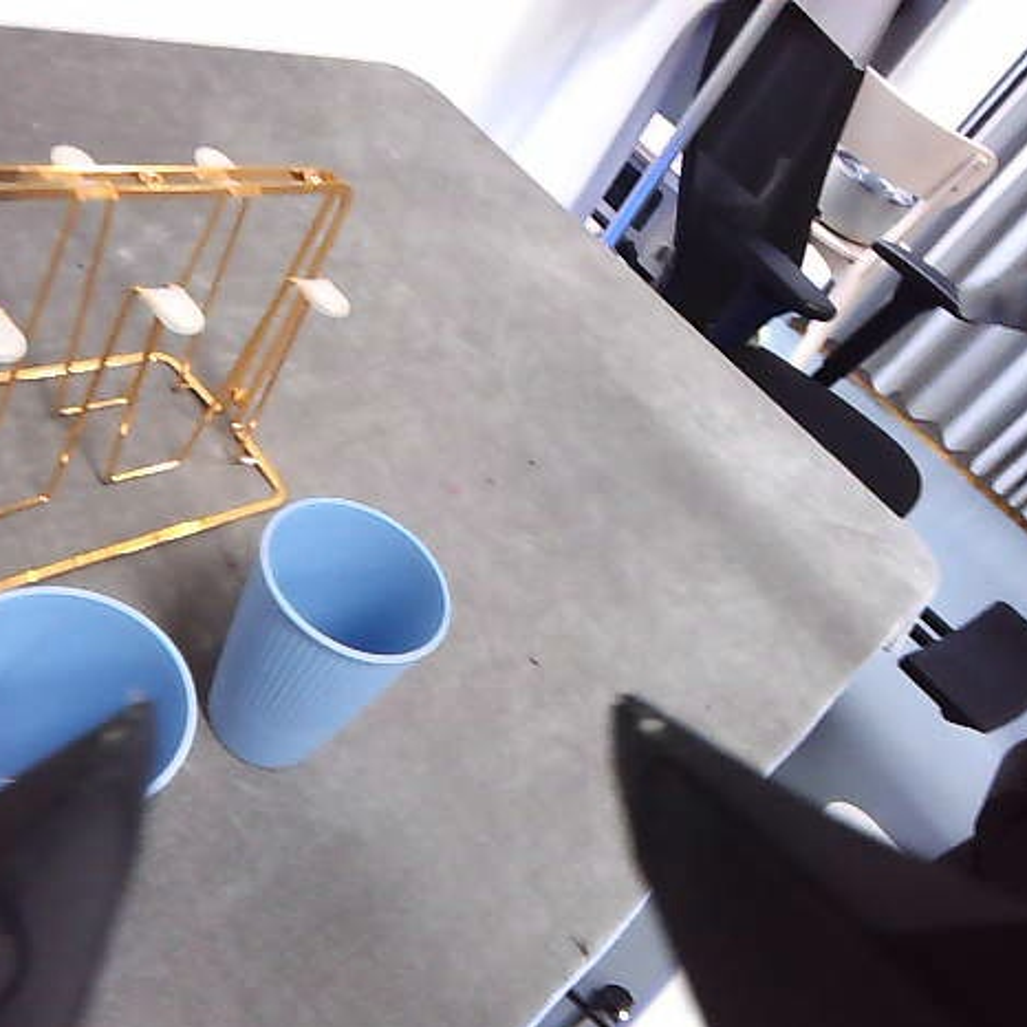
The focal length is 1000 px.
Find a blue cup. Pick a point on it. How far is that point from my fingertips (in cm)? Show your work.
Where the fingertips would meet: pixel (383, 732), depth ≈ 13.3 cm
Blue cup: pixel (347, 604), depth ≈ 44.9 cm
Ahead = object depth - fingertip depth = 44.9 - 13.3 = 31.6 cm
Right of the fingertips ≈ -1.7 cm
Down from the fingertips ≈ 0.7 cm
Straight-line distance = √(ahead² + right² + down²) = √(31.6² + (-1.7)² + 0.7²) = 31.7 cm
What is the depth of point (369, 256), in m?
0.802
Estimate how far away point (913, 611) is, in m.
0.797
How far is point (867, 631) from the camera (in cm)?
74.0
